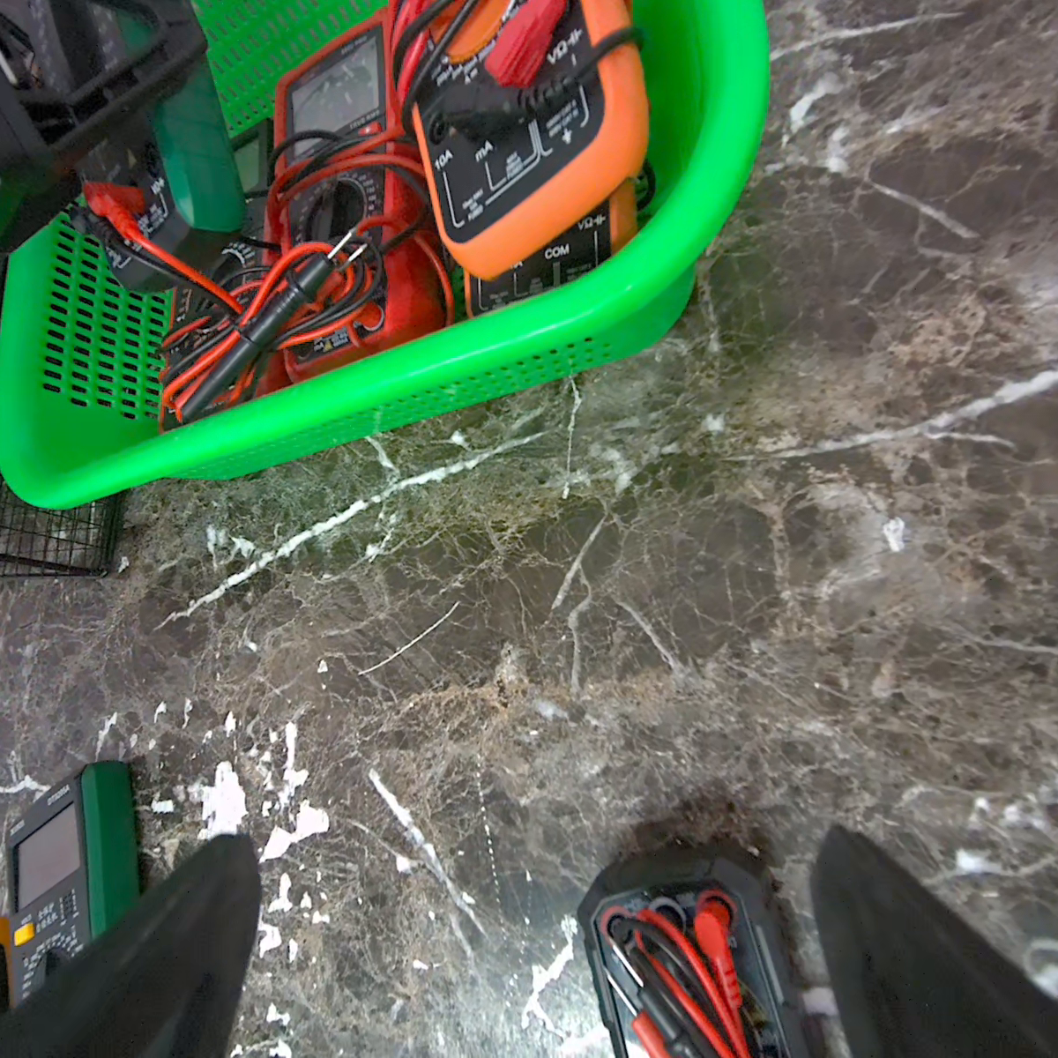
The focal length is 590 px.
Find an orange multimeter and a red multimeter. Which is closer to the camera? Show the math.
Orange multimeter: at (513, 189), depth ~ 18.6 cm
Red multimeter: at (337, 93), depth ~ 29.5 cm
Compare the depths: 18.6 < 29.5
Closer to the camera: orange multimeter
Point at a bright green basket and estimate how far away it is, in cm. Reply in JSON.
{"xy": [78, 438], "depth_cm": 31.1}
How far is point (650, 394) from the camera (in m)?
0.26
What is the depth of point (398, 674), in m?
0.29
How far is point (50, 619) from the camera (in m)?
0.42
